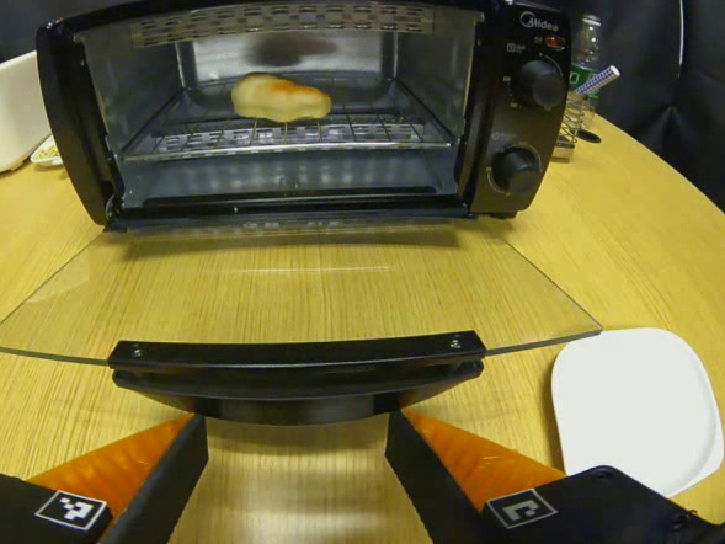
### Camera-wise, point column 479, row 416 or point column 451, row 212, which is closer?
Point column 479, row 416.

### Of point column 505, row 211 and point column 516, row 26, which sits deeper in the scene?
Point column 505, row 211.

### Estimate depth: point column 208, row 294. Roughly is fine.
About 22 centimetres.

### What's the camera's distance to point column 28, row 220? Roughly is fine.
About 26 centimetres.

